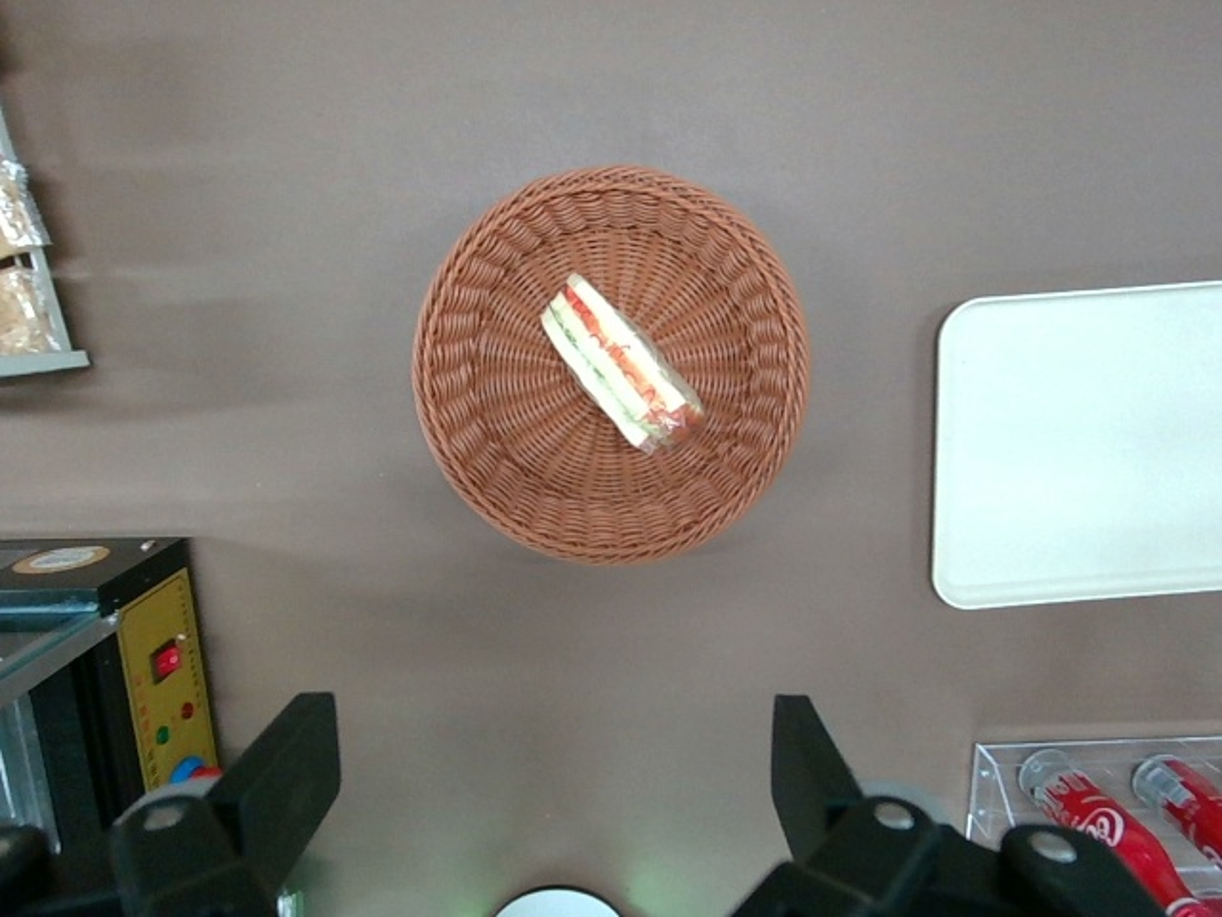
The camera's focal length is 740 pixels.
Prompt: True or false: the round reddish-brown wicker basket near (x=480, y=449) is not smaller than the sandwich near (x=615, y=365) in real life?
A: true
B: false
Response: A

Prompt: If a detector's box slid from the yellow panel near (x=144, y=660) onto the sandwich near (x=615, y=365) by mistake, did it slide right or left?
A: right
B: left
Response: A

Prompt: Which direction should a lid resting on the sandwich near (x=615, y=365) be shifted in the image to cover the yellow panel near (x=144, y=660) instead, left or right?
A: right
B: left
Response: B

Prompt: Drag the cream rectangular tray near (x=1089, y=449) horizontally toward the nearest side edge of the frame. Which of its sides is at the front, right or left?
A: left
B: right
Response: B

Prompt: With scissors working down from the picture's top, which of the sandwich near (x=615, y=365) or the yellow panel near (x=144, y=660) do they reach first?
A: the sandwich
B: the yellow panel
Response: A

